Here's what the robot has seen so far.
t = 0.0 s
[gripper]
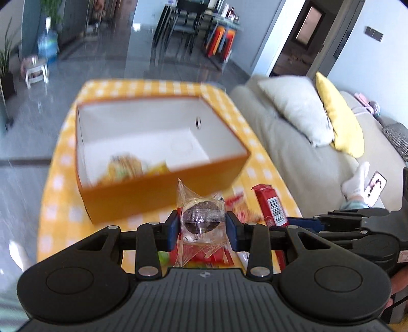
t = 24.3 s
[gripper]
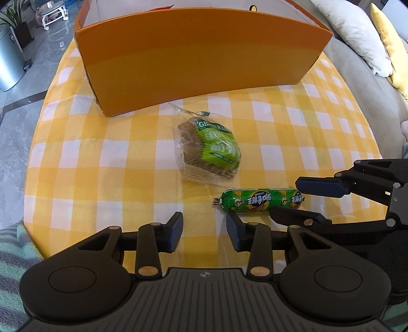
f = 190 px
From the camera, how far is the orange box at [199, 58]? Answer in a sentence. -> The camera sees the orange box at [199, 58] at a depth of 0.16 meters.
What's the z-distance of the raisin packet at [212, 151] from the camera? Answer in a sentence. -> Relative to the camera, the raisin packet at [212, 151] sits at a depth of 0.15 meters.
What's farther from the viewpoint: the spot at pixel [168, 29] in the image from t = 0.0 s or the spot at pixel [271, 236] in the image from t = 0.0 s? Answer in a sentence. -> Of the spot at pixel [168, 29] in the image from t = 0.0 s and the spot at pixel [271, 236] in the image from t = 0.0 s, the one with the larger depth is the spot at pixel [168, 29] in the image from t = 0.0 s.
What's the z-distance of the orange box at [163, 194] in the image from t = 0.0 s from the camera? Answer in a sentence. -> The picture puts the orange box at [163, 194] in the image from t = 0.0 s at a depth of 0.29 meters.
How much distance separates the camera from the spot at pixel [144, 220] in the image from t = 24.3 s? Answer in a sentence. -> From the lens, the spot at pixel [144, 220] in the image from t = 24.3 s is about 0.16 meters away.
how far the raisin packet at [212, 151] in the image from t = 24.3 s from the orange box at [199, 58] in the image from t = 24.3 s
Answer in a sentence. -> From the raisin packet at [212, 151] in the image from t = 24.3 s to the orange box at [199, 58] in the image from t = 24.3 s it is 0.09 meters.
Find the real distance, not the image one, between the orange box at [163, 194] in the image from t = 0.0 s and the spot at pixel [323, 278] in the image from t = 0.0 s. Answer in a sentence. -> Measured point to point, the orange box at [163, 194] in the image from t = 0.0 s and the spot at pixel [323, 278] in the image from t = 0.0 s are 0.27 meters apart.
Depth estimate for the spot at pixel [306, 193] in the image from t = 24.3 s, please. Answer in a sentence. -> Measured from the camera, the spot at pixel [306, 193] in the image from t = 24.3 s is 0.17 meters away.
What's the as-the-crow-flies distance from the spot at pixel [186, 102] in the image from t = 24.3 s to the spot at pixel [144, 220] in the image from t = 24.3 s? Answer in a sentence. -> The real-world distance between the spot at pixel [186, 102] in the image from t = 24.3 s and the spot at pixel [144, 220] in the image from t = 24.3 s is approximately 0.14 meters.
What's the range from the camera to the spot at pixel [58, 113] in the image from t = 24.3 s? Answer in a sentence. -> Along the camera's viewing axis, the spot at pixel [58, 113] in the image from t = 24.3 s is 0.18 meters out.
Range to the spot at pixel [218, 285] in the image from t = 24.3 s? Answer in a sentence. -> From where the picture was taken, the spot at pixel [218, 285] in the image from t = 24.3 s is about 0.05 meters away.
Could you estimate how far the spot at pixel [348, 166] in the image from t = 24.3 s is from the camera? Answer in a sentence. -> Measured from the camera, the spot at pixel [348, 166] in the image from t = 24.3 s is 0.22 meters away.
